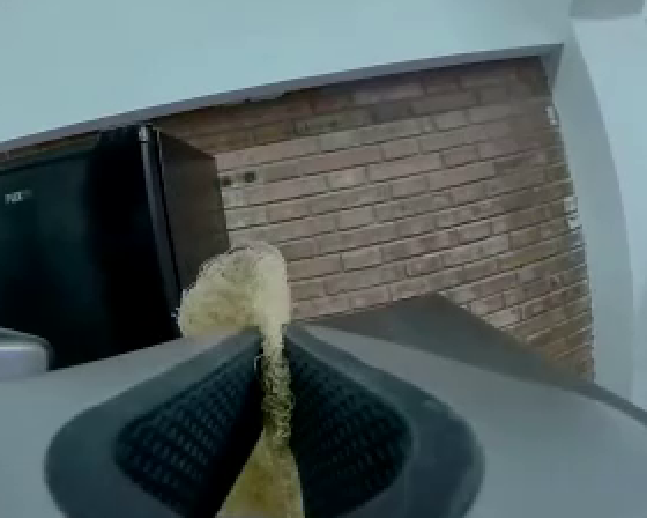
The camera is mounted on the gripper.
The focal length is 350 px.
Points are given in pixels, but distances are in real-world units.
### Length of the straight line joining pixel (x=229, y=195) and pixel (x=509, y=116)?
around 0.945m

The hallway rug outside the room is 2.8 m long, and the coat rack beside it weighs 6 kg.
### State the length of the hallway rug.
The hallway rug is 2.8 m long.

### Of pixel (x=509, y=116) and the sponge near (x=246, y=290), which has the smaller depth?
the sponge near (x=246, y=290)

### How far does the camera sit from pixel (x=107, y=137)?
around 0.380m

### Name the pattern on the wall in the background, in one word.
brick

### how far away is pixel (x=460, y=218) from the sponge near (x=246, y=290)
around 1.053m

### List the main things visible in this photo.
gripper, yellowish fibrous pad, black appliance, wall

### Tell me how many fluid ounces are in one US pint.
16 fluid ounces

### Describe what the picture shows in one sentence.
A gripper with dark textured pads holds a pale yellow, fibrous object in front of a wall and a black appliance.

